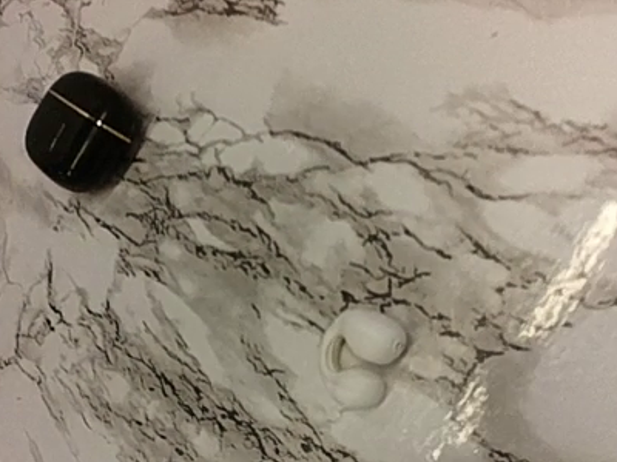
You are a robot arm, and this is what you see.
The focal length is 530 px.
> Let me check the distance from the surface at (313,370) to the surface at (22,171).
About 17.4cm, straight-line.
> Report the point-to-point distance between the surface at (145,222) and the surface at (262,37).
About 8.1cm apart.
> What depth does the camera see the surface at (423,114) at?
Estimated at 15.7cm.
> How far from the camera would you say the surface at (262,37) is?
18.9cm or so.
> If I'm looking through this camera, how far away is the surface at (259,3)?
Maybe 19.5cm.
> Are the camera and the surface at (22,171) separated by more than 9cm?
yes
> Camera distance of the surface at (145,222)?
I'd say 18.8cm.
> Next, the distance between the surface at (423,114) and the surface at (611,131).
Around 5.7cm, point to point.
